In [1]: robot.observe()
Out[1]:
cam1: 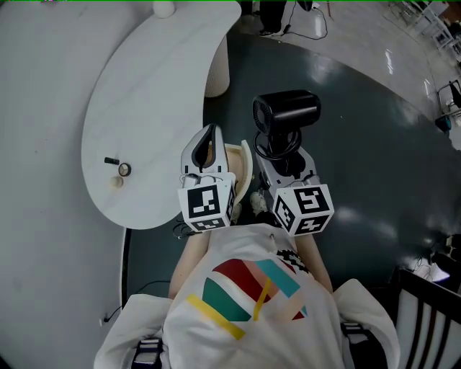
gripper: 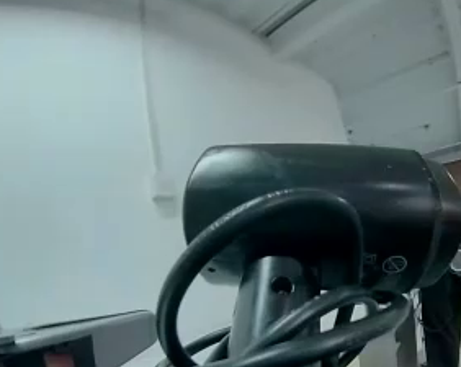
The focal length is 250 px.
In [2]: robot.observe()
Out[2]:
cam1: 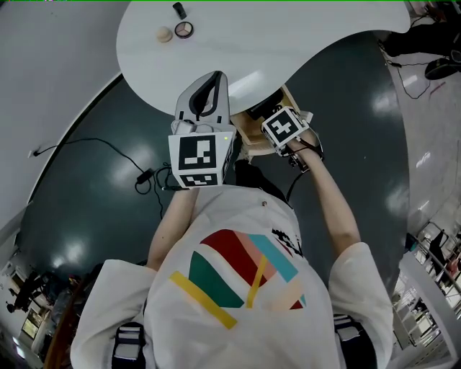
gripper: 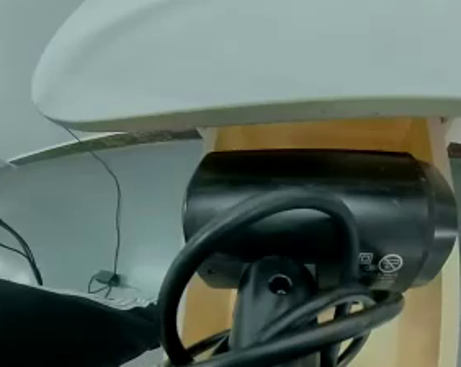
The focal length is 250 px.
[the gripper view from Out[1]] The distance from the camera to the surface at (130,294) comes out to 0.755 m.
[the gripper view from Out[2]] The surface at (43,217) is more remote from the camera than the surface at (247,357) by 1.181 m.
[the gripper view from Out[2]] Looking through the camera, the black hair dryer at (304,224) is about 0.104 m away.
